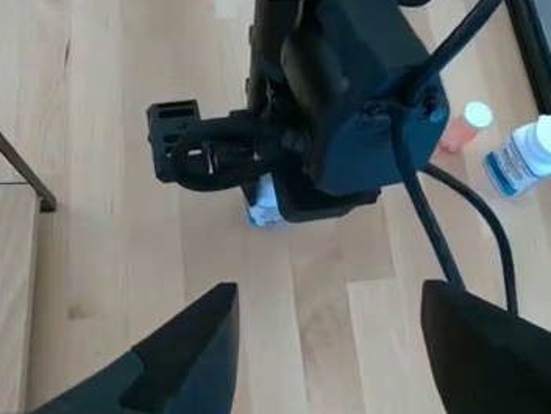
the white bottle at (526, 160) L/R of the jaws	Right
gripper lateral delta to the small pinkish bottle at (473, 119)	Right by 15 centimetres
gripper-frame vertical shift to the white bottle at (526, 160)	Down by 5 centimetres
